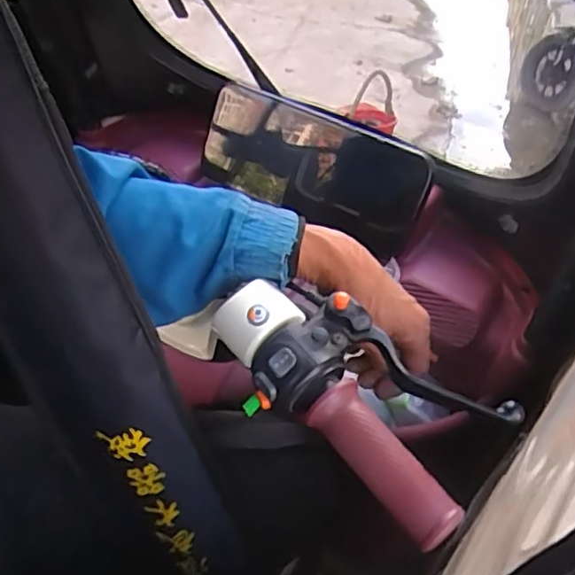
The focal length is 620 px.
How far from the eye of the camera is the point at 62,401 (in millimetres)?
427

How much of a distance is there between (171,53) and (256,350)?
531 millimetres

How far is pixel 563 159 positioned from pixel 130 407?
0.413 metres

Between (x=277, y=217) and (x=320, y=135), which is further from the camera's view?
(x=320, y=135)

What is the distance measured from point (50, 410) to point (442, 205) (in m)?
0.505

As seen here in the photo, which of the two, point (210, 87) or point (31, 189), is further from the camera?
point (210, 87)

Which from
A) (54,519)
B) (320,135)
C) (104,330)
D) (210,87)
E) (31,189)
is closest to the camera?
(31,189)

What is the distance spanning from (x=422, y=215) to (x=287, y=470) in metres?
0.358

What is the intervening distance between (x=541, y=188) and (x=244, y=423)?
1.193 ft

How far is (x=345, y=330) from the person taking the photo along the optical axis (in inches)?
17.45

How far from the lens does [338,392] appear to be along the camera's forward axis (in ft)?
1.338

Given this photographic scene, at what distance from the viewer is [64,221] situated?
367 millimetres

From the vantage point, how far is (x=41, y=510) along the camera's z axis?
49.3cm

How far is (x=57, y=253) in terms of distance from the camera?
374 mm

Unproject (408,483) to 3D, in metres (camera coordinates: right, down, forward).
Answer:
(0.075, 0.121, 0.383)

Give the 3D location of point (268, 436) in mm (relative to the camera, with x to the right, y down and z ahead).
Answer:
(-18, 139, 578)

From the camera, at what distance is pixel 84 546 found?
1.615 ft

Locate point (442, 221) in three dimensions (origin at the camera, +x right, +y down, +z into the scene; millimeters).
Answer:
(189, -79, 752)

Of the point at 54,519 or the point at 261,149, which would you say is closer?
the point at 54,519

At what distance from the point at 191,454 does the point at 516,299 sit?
1.323ft

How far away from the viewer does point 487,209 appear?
2.272 feet

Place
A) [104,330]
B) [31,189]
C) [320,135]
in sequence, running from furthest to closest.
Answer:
[320,135] → [104,330] → [31,189]

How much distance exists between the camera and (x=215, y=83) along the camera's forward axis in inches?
33.01
